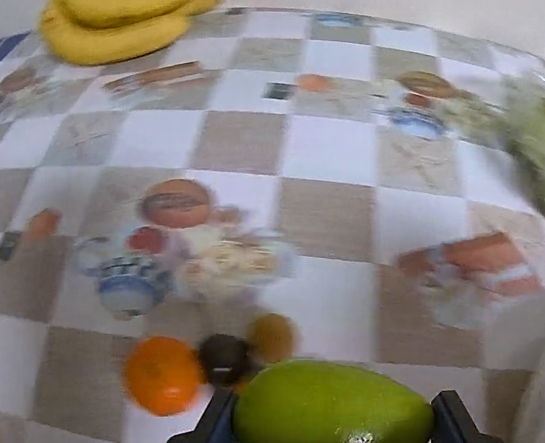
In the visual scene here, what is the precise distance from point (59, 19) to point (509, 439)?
1.714ft

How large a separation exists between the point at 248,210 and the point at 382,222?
0.283ft

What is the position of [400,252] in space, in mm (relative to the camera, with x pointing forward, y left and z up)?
(245, -78, -18)

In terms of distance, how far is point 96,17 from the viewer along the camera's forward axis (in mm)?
343

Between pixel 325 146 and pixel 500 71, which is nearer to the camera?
pixel 325 146

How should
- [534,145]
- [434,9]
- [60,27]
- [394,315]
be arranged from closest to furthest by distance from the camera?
[394,315]
[534,145]
[60,27]
[434,9]

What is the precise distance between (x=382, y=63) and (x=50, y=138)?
0.992 feet

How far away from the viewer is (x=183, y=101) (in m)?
0.328

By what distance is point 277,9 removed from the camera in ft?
1.389

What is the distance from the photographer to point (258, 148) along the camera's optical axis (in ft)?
0.966

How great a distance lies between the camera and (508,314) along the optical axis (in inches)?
8.65

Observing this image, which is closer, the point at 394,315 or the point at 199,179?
the point at 394,315

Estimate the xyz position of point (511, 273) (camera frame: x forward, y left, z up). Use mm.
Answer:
(236, -156, -30)

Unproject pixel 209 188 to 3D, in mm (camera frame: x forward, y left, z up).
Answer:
(276, 42, 23)

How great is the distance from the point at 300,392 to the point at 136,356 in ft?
0.378

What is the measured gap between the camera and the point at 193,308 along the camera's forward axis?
0.229m

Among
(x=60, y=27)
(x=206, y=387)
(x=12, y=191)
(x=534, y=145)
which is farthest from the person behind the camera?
(x=60, y=27)

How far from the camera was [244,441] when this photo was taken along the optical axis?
9.9cm

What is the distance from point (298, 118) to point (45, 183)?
0.203 meters

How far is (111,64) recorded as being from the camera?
378mm

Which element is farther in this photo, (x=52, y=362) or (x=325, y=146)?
(x=325, y=146)

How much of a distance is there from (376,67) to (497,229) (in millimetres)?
189

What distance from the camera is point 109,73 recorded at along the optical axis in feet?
1.202
